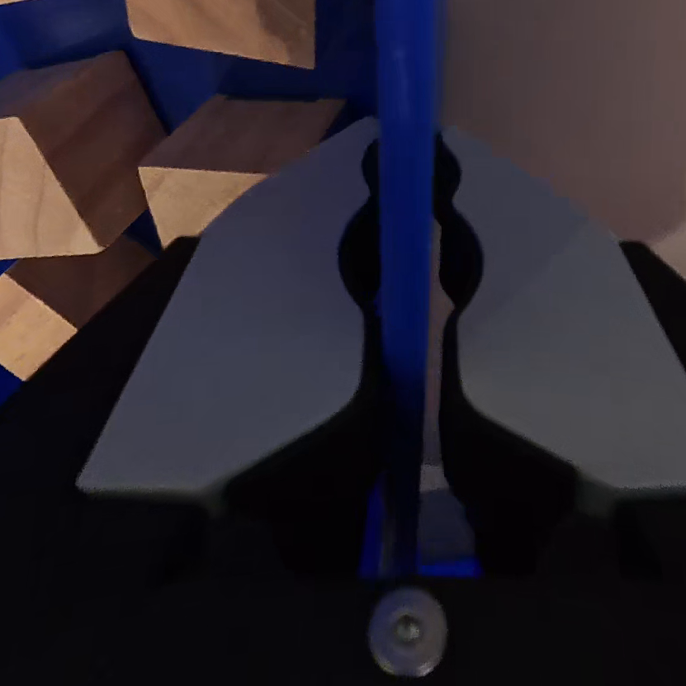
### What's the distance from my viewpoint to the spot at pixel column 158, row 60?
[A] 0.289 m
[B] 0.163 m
[B]

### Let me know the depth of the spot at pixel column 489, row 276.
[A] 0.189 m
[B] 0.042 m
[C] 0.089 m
[C]

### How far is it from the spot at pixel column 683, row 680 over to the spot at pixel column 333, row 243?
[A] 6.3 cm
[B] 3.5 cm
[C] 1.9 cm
[A]

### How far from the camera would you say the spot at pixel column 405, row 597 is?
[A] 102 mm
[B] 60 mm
[B]

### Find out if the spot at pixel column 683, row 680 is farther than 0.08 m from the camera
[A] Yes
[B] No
[B]

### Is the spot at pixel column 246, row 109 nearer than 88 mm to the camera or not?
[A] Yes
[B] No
[B]

